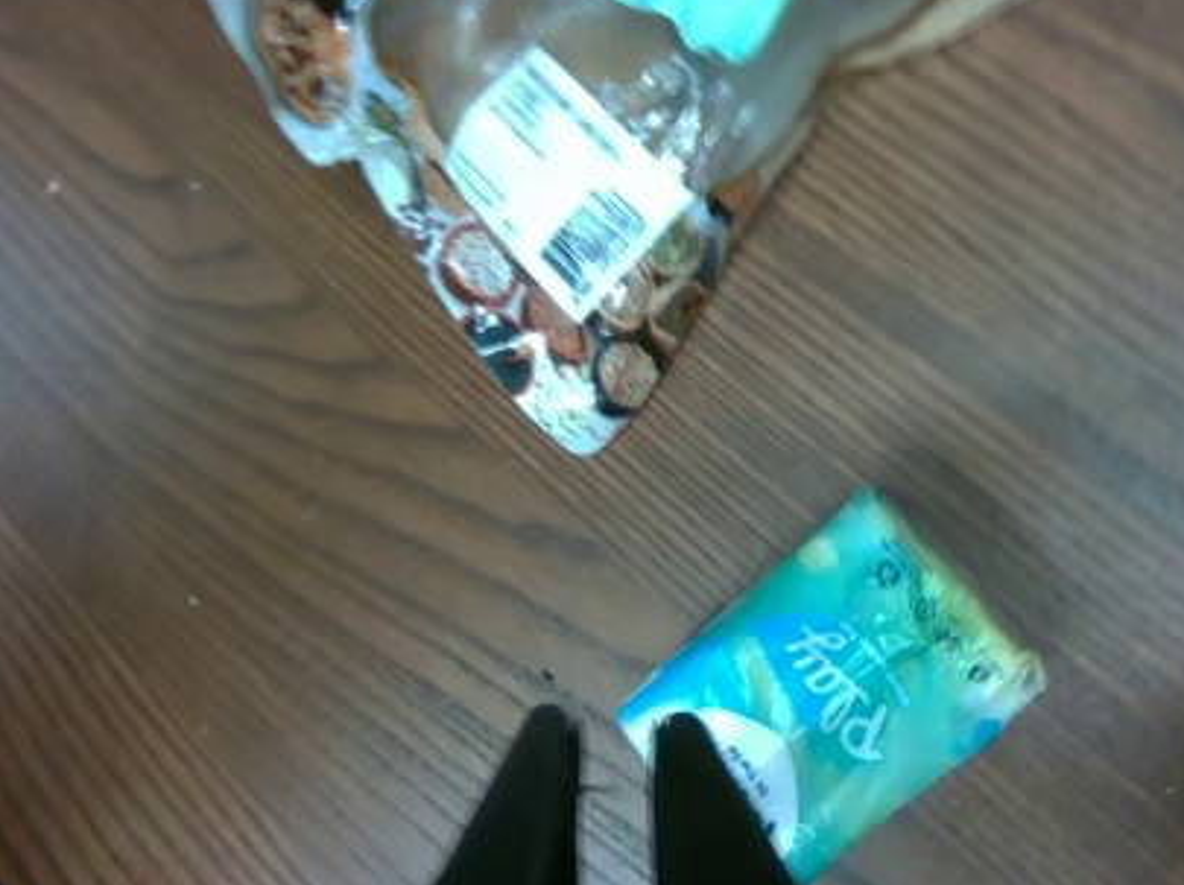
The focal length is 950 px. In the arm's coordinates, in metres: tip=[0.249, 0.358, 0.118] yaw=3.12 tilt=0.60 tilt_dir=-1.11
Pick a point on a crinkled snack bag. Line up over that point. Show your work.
Crinkled snack bag: pixel (568, 214)
Going straight down, the gripper lands at: (797, 634)
Gap right in the image: about -0.049 m
Gap up in the image: about 0.090 m
Image right, in the arm's axes = (cos(yaw), sin(yaw)) = (cos(3.12), sin(3.12)) = (-1.000, 0.022)
Image up, in the arm's axes = (-sin(yaw), cos(yaw)) = (-0.022, -1.000)
Move = gap right * image right + gap up * image up = -0.049 * (-1.000, 0.022) + 0.090 * (-0.022, -1.000) = (0.047, -0.091) m
New position = tip + move = (0.249, 0.358) + (0.047, -0.091) = (0.296, 0.267) m
Length of the move = sqrt(0.047^2 + (-0.091)^2) = 0.102 m
Lined up before moving (within 0.02 m)? 0.102 >= 0.02, so no
